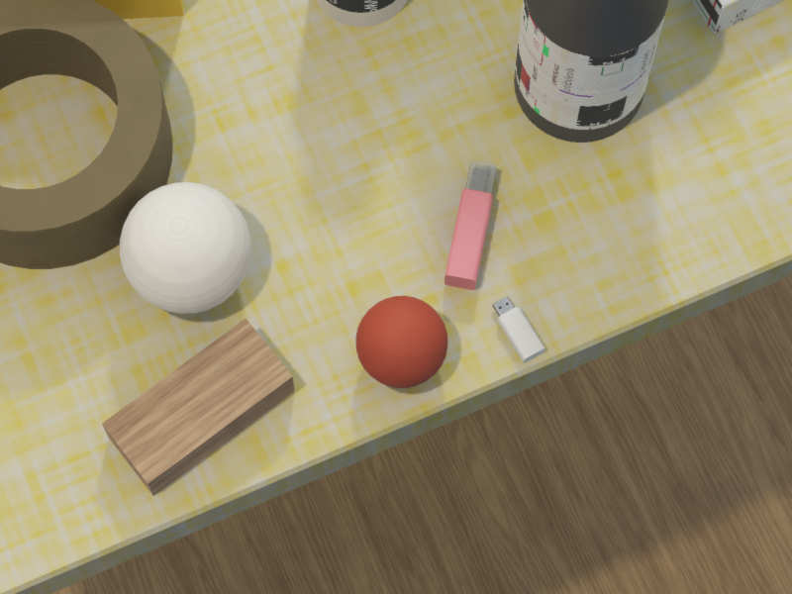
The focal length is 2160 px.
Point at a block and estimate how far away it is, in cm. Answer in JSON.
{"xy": [199, 407], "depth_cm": 91.7}
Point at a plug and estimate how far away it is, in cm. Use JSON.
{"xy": [470, 227], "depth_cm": 95.2}
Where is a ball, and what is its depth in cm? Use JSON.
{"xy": [185, 247], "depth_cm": 90.6}
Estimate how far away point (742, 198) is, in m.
0.97
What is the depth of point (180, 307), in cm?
92.1
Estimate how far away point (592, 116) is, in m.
0.95
